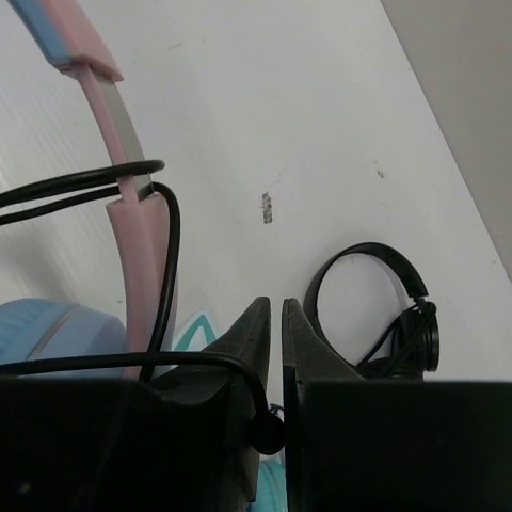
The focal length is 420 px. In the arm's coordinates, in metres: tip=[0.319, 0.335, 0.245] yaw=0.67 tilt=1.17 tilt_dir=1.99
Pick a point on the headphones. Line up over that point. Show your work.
Headphones: pixel (414, 331)
Spot straight below the gripper: (143, 329)
Offset right in the picture ≈ 0.257 m
Offset up in the picture ≈ 0.006 m
Picture right, in the arm's axes = (cos(yaw), sin(yaw)) = (cos(0.67), sin(0.67)) = (0.784, 0.621)
Picture up, in the arm's axes = (-sin(yaw), cos(yaw)) = (-0.621, 0.784)
Move = offset right × picture right + offset up × picture up = 0.257 × (0.784, 0.621) + 0.006 × (-0.621, 0.784) = (0.198, 0.164) m
Target = tip + move = (0.319, 0.335) + (0.198, 0.164) = (0.517, 0.499) m
Distance to move = √(0.198² + 0.164²) = 0.257 m
Lined up to begin with (within 0.02 m)? 0.257 ≥ 0.02, so no
